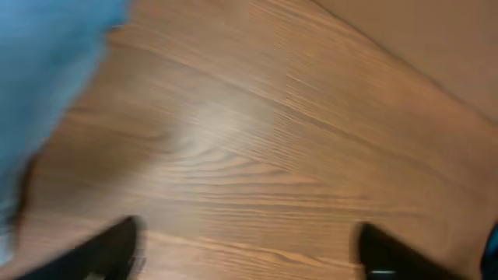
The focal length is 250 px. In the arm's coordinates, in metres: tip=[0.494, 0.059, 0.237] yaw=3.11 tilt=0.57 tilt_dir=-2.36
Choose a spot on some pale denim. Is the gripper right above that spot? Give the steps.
Pale denim: pixel (46, 78)
Going straight down, the gripper lands at: (171, 156)
Error right in the image ≈ -0.118 m
Error up in the image ≈ 0.081 m
Image right, in the arm's axes = (cos(yaw), sin(yaw)) = (cos(3.11), sin(3.11)) = (-1.000, 0.032)
Image up, in the arm's axes = (-sin(yaw), cos(yaw)) = (-0.032, -1.000)
Move = error right × image right + error up × image up = -0.118 × (-1.000, 0.032) + 0.081 × (-0.032, -1.000) = (0.115, -0.085) m
Goal = tip + move = (0.494, 0.059) + (0.115, -0.085) = (0.609, -0.026) m
Length of the move = √(0.115² + (-0.085)²) = 0.143 m
Lined up (within 0.02 m)? 0.143 ≥ 0.02, so no
